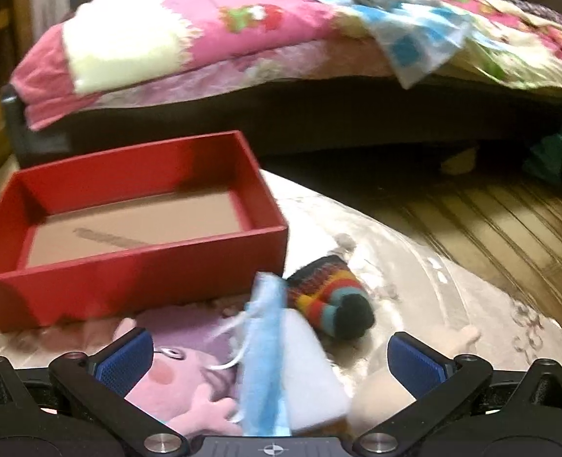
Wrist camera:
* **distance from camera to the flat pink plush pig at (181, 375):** 19 centimeters
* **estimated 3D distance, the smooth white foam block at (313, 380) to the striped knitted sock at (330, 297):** 7 centimeters
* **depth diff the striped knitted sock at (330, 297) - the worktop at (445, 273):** -8 centimeters
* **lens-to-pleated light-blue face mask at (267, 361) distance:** 20 centimeters
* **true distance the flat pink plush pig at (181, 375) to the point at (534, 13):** 191 centimeters
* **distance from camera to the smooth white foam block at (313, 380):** 24 centimeters
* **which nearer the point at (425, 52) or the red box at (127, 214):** the red box at (127, 214)
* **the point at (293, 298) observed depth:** 30 centimeters
